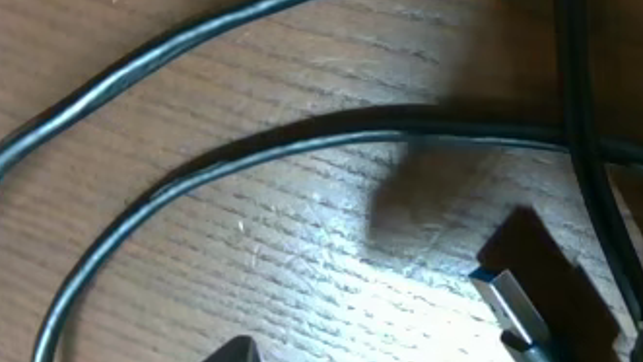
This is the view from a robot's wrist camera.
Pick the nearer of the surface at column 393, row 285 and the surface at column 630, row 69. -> The surface at column 630, row 69
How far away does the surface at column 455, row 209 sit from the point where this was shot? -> 11.0 centimeters
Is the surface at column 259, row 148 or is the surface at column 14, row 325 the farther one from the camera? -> The surface at column 14, row 325
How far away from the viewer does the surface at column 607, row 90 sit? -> 9.3 centimeters
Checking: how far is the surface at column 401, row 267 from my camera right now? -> 11.8 centimeters
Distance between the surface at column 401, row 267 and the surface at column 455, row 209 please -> 1.6 centimeters
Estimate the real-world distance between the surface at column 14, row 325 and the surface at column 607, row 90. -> 14.6 centimeters
